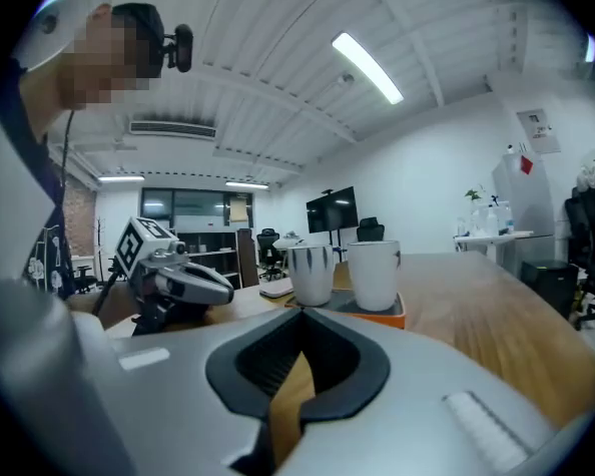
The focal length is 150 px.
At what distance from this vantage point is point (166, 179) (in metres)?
3.446

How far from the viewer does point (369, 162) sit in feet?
8.347

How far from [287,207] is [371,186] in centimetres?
276.0

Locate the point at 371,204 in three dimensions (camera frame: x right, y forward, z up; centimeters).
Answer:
(136.6, 258.9, 61.3)

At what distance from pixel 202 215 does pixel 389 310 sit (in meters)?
5.085

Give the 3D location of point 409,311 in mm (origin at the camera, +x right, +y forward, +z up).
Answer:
(173, 190, -116)

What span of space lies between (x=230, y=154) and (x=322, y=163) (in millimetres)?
2212

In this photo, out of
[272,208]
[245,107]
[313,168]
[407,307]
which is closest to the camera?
[407,307]

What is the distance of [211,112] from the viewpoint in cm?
184.3

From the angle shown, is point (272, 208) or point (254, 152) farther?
point (272, 208)

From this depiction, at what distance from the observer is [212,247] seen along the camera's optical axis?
2.078 meters

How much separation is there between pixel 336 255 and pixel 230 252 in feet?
6.953

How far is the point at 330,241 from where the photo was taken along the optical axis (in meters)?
3.224

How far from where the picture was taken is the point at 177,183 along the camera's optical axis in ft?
11.956

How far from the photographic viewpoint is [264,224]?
16.201ft

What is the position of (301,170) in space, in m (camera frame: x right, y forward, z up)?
(0.094, 4.145, 1.947)

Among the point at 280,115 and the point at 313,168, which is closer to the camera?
the point at 280,115

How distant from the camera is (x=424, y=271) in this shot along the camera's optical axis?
1.224ft

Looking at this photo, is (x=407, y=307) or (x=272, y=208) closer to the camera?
(x=407, y=307)

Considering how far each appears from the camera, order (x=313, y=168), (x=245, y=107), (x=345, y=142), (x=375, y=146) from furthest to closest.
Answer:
(x=313, y=168), (x=345, y=142), (x=375, y=146), (x=245, y=107)

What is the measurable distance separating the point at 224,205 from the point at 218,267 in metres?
3.085

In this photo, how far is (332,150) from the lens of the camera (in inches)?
128.06

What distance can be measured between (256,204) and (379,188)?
3681mm
